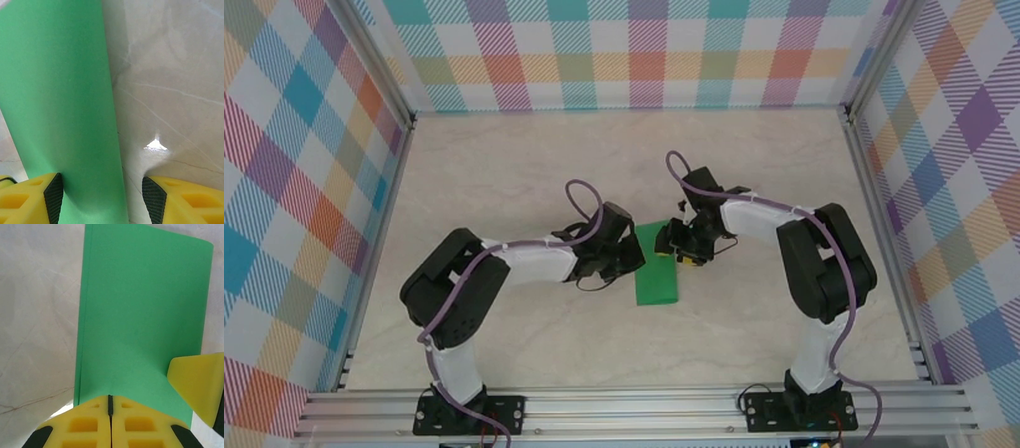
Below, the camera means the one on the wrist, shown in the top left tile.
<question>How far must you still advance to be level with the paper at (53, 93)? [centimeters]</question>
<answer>1.0 cm</answer>
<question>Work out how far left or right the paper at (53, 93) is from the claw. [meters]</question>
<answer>0.024 m to the left</answer>
